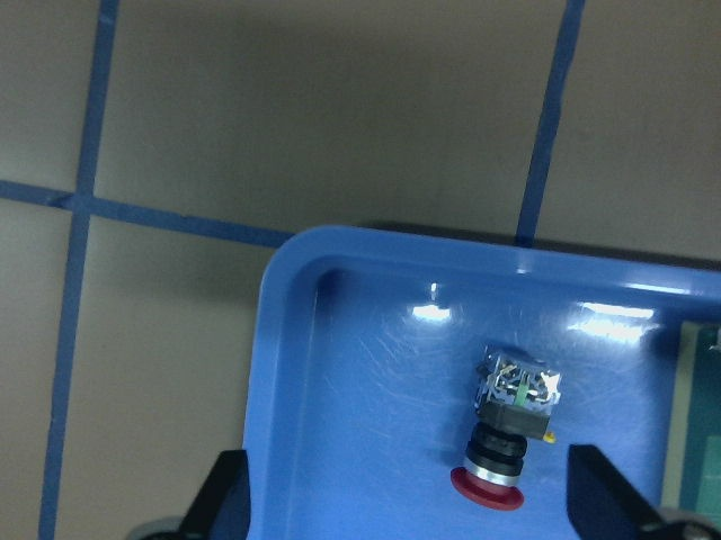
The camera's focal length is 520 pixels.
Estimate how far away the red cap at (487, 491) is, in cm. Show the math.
True span ≈ 3.7 cm
Edges: (451, 478), (522, 505)
Span in pixels = √((522 - 451)² + (505 - 478)²) = 76 px
Distance = focal length · true span / span in pixels = 520 · 3.7 / 76 = 25.3 cm
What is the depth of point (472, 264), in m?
0.25
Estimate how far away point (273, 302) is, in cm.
25.6
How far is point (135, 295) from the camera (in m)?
0.29
